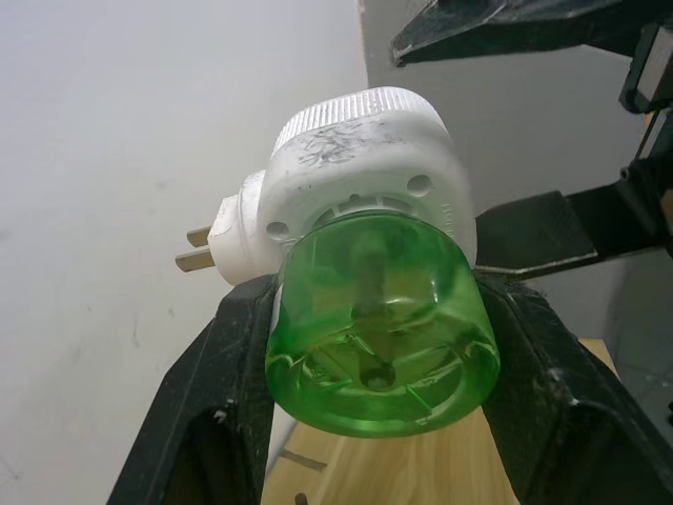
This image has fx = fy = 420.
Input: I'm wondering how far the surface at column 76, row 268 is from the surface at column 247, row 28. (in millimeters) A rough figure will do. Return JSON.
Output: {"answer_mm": 247}
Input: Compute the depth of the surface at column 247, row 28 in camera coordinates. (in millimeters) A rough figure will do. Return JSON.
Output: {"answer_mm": 342}
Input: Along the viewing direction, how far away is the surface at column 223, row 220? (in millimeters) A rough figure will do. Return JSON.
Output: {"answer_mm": 104}
